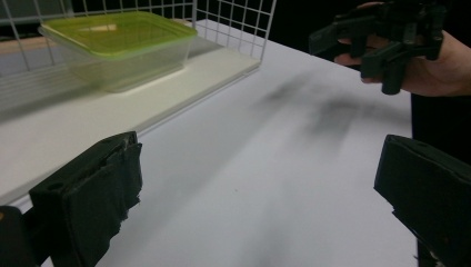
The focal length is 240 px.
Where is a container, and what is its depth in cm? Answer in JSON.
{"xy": [123, 48], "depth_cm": 23.9}
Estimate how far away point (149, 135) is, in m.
0.241
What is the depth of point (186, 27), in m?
0.321
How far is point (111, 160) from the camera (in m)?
0.070
